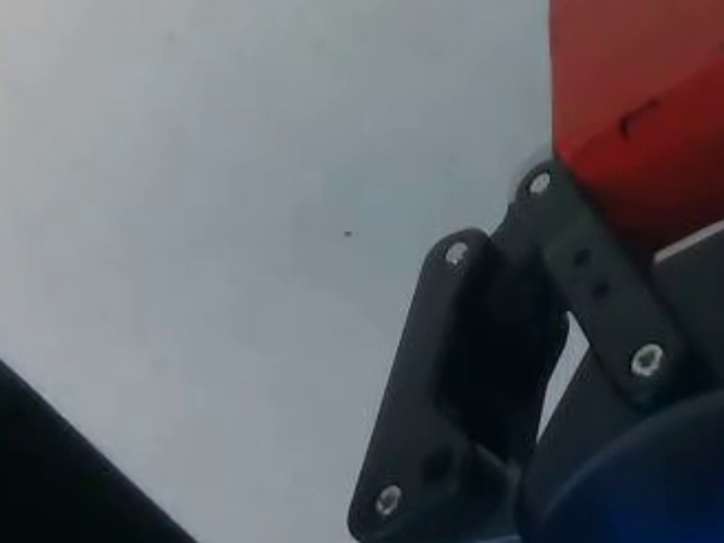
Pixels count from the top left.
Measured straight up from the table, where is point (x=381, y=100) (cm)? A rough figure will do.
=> About 0 cm.
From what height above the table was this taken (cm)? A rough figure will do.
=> About 33 cm.
